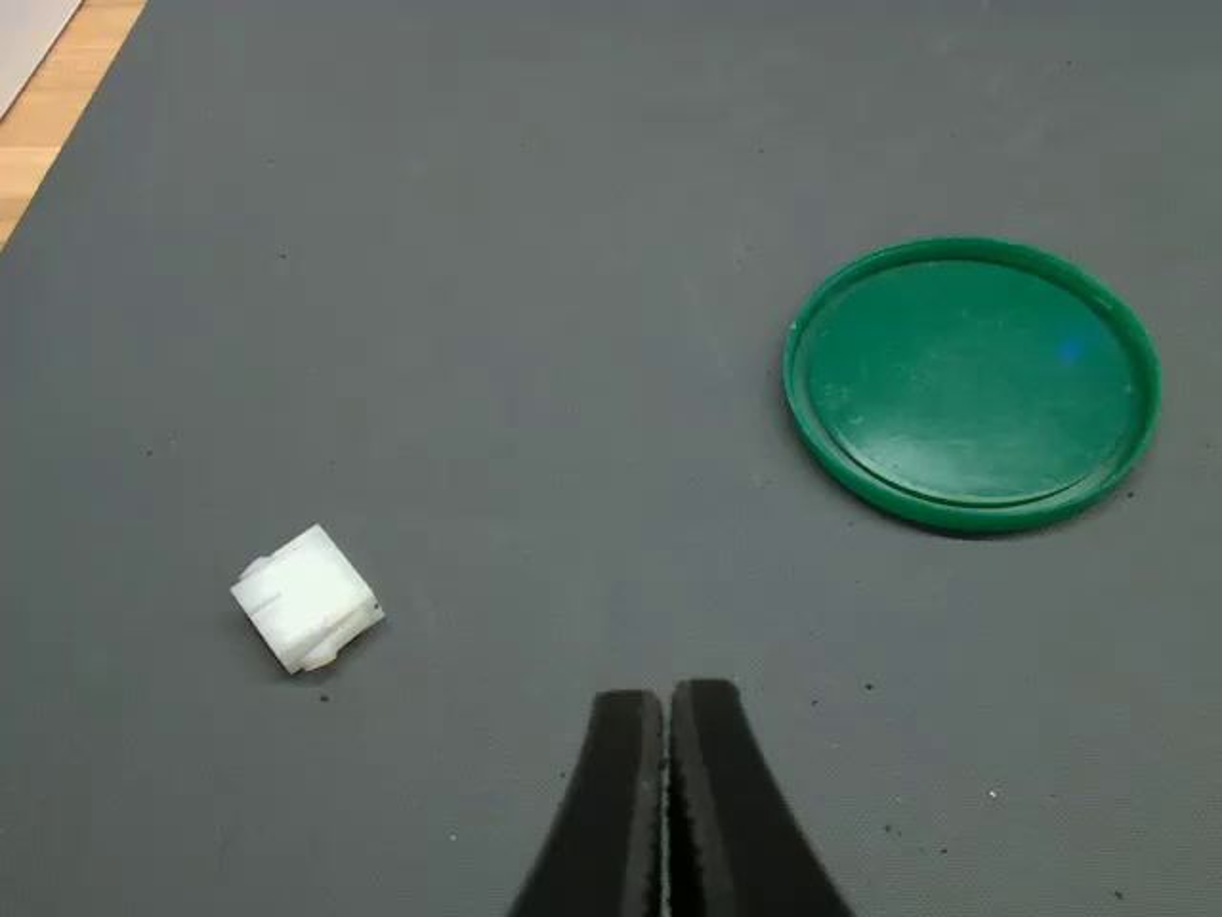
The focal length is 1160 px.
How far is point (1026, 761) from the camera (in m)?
0.226
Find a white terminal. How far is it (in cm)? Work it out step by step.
Location: (308, 597)
Endpoints: (274, 554), (341, 648)
Size in the image = sqrt((341 - 274)**2 + (648 - 554)**2) = 115 px
Physical size ~ 2.7 cm
Distance from the camera = focal length * physical size / size in the image = 1160 * 2.7 / 115 = 27.2 cm
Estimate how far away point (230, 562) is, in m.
0.277
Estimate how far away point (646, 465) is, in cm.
27.9
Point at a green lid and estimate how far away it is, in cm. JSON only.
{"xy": [974, 379], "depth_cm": 27.8}
